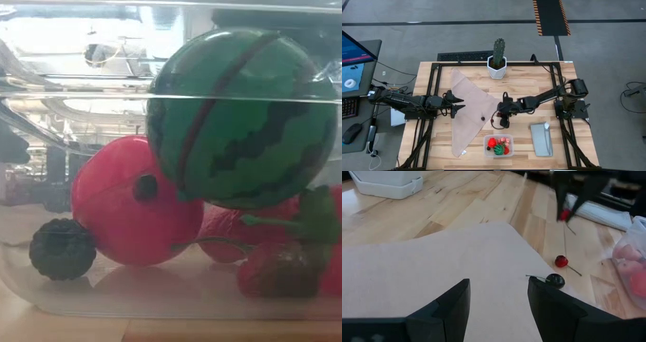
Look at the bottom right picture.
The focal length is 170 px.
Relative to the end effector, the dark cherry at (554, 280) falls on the right.
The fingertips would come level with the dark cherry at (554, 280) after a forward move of 11 cm.
